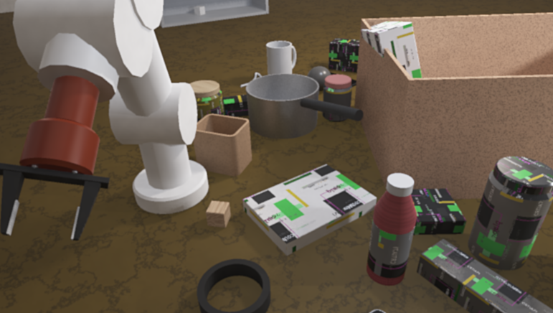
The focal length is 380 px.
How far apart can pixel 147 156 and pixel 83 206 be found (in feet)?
0.868

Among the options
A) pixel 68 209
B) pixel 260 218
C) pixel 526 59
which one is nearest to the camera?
pixel 260 218

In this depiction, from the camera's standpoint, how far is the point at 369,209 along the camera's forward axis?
0.644m

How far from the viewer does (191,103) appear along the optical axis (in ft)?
2.105

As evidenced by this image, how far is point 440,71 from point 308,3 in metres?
1.489

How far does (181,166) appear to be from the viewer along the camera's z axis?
0.657 m

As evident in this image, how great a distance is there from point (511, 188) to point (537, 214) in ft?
0.153

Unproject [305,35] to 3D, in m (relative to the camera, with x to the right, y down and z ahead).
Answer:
(0.123, -0.516, 1.637)

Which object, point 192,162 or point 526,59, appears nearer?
point 192,162

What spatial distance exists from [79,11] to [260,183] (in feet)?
1.403

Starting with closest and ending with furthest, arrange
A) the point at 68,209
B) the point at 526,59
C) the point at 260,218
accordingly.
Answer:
the point at 260,218 < the point at 68,209 < the point at 526,59

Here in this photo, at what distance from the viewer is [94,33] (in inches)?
15.42

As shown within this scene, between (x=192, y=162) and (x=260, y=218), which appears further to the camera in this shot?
(x=192, y=162)

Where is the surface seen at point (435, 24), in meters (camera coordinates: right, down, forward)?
(0.371, -0.307, 0.897)

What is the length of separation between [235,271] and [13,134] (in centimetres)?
74.2

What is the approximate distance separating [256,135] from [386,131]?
0.319 meters

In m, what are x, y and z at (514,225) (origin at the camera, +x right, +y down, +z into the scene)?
(0.301, 0.087, 0.487)

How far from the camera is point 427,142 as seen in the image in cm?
61.2

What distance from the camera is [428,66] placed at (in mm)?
949

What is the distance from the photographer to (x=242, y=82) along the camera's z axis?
1.188 m

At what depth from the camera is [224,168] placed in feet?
2.458

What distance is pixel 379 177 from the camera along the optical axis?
73.2 cm
